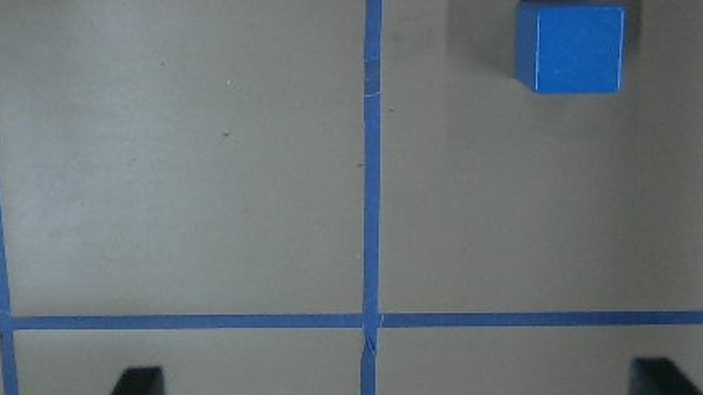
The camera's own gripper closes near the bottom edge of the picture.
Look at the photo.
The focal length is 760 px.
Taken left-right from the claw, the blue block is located 11.5 cm to the right.
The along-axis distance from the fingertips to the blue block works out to 27.4 cm.
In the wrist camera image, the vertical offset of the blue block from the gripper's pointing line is 6.7 cm up.
